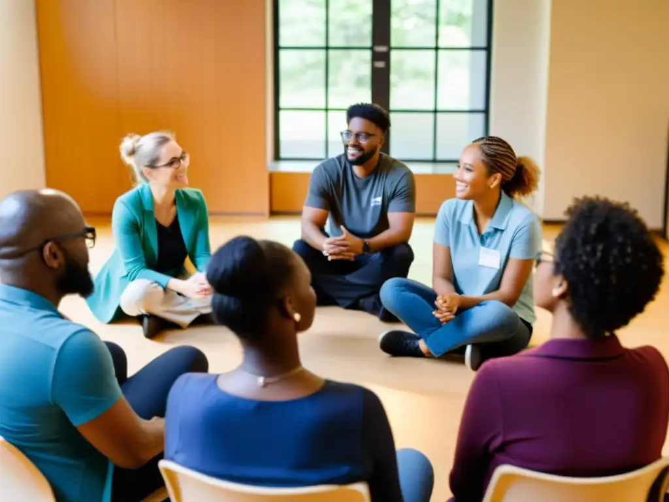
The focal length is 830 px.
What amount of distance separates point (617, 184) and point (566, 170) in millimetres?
437

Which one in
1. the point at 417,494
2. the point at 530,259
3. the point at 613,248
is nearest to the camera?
the point at 613,248

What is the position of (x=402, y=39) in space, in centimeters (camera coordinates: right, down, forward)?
(62, -193, 761)

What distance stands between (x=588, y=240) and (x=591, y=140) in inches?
224

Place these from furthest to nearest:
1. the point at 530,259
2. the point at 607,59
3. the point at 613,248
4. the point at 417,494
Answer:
the point at 607,59, the point at 530,259, the point at 417,494, the point at 613,248

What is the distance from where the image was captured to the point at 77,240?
1.79 m

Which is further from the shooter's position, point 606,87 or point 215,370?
point 606,87

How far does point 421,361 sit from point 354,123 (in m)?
1.42

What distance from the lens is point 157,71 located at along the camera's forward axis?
721cm

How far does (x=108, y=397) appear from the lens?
167cm

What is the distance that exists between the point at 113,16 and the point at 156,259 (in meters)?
3.76

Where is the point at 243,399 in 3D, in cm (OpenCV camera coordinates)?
(-16, 26, 144)

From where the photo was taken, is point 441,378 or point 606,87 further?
point 606,87

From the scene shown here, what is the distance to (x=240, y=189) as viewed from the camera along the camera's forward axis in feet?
24.4

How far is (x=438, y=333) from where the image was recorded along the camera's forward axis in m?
3.58

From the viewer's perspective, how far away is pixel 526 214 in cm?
347

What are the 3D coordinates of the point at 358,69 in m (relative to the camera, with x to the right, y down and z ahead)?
(0.23, -1.68, 7.69)

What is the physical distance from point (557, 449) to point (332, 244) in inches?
111

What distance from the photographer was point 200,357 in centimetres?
243

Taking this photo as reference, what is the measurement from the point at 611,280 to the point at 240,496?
0.76 m

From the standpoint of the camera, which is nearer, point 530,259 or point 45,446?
point 45,446

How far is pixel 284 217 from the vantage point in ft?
24.7

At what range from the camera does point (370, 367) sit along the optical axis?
362 cm
